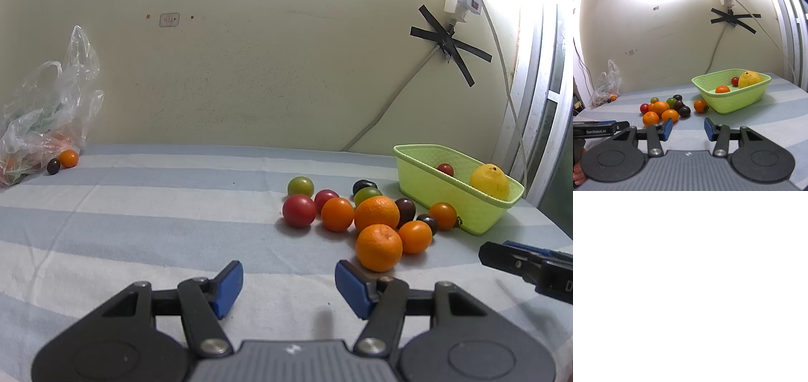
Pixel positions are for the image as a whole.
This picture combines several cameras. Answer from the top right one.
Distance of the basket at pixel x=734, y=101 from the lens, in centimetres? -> 19.1 centimetres
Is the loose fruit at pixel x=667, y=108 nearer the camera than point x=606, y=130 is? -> nope
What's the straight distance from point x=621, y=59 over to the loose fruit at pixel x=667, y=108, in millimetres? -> 488 millimetres
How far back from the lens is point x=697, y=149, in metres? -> 0.149 metres
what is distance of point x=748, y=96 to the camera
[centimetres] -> 19.4 centimetres
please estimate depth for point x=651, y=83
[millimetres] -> 542 millimetres
